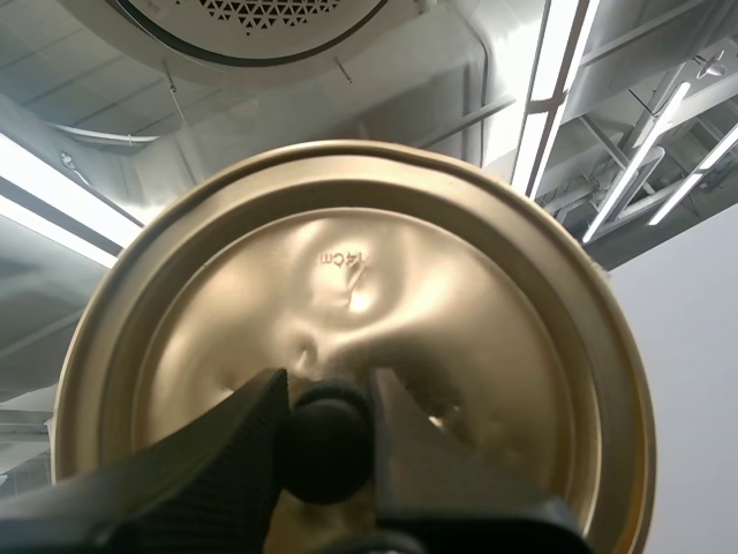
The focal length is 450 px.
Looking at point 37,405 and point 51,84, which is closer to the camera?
point 51,84

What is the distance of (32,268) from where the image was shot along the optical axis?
1825 millimetres

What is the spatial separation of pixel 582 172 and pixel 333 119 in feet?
7.705

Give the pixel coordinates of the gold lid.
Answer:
(356, 290)

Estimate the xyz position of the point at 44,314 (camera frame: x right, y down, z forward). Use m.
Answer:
(-1.562, 0.182, 2.084)

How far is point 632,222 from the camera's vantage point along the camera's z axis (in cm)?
399.4

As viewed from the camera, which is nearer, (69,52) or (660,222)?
(69,52)

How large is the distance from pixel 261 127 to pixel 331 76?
347 millimetres

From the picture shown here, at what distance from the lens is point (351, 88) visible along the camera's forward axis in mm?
1796

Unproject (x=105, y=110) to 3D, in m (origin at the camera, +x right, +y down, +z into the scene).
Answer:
(-0.930, -0.567, 1.520)

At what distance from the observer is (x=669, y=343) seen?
2.448ft

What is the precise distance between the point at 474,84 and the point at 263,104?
92.3cm

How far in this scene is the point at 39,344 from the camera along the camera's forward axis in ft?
7.408

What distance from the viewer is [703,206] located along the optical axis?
3.687 m

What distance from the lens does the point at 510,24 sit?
1761 mm

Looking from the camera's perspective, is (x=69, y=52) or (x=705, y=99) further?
(x=705, y=99)

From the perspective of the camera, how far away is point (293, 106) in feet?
5.839

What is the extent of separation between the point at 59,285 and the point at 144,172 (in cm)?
68.6
